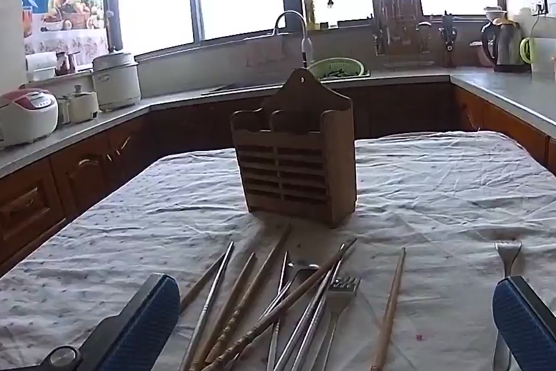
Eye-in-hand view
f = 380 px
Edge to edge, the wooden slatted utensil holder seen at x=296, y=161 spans 158 millimeters.
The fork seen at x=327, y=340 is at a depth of 266 millimeters.
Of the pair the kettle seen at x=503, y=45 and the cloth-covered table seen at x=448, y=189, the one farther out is the kettle.
